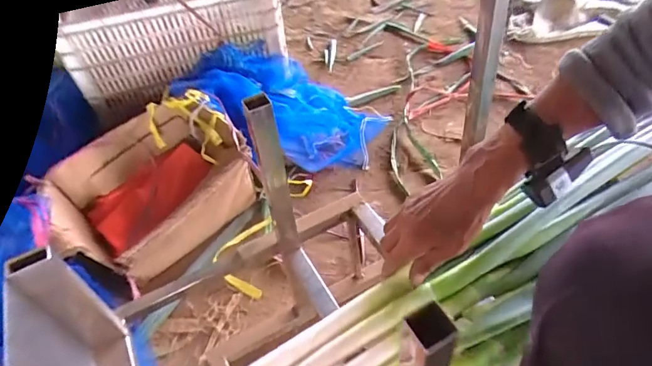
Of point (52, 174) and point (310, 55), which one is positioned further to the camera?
point (310, 55)

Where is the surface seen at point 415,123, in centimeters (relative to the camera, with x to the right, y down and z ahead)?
(24.0, -15.9, 117.2)

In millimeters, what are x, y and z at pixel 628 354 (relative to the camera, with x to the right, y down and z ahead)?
(168, 95, 242)

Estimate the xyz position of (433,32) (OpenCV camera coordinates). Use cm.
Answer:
(42.2, -59.2, 171.2)

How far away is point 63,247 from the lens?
70.6cm

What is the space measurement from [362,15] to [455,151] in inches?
35.81

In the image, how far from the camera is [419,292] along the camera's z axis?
0.494 meters

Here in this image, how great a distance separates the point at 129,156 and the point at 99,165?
5.6 centimetres

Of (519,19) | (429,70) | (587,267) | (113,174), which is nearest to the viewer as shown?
(587,267)

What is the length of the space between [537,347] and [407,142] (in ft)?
2.734

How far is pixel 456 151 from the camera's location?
105.7 centimetres

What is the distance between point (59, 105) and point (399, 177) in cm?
84.6

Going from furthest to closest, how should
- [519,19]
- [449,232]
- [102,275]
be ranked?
[519,19] → [102,275] → [449,232]

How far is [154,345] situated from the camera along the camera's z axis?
0.758m

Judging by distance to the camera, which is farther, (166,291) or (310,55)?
(310,55)

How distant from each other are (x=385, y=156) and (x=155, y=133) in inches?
21.17

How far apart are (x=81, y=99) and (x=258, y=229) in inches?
23.58

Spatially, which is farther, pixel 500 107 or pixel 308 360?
pixel 500 107

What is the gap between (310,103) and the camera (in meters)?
1.086

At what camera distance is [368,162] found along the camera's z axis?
3.391 feet

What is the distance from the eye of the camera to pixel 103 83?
1071 mm

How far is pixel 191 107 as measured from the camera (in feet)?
2.902

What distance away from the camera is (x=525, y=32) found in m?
1.586
